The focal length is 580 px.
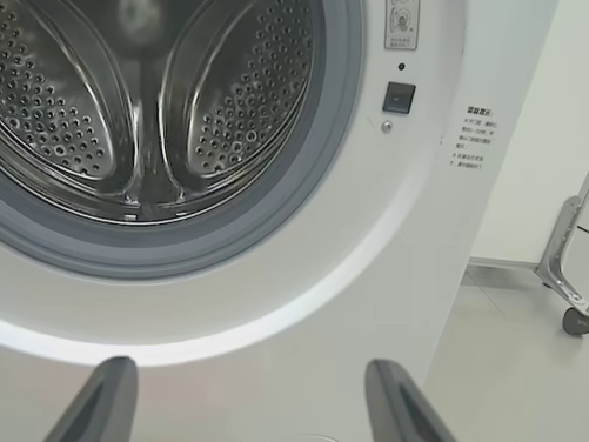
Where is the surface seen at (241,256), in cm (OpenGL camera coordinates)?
(-4.4, -3.1, -49.0)

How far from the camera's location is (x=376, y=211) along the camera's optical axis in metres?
0.485

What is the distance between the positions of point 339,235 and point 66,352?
9.90 inches

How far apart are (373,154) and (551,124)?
853 mm

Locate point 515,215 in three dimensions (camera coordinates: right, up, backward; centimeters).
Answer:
(47.3, 0.7, -127.0)

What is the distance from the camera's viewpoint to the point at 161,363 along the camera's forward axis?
486 mm

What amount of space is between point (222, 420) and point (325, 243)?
0.704 feet

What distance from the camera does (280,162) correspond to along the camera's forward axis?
46.0cm

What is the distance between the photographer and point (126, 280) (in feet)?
1.573

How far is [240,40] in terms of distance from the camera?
2.456 feet

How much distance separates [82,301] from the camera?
471 millimetres

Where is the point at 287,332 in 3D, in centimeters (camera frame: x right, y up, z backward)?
(-0.6, -10.2, -51.6)

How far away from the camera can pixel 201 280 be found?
0.490 meters

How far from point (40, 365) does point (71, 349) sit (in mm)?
34

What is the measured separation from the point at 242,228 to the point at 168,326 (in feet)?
0.357

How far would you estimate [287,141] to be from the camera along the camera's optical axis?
457 mm

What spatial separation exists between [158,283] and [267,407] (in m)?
0.176

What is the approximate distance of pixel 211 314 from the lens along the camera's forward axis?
0.495m
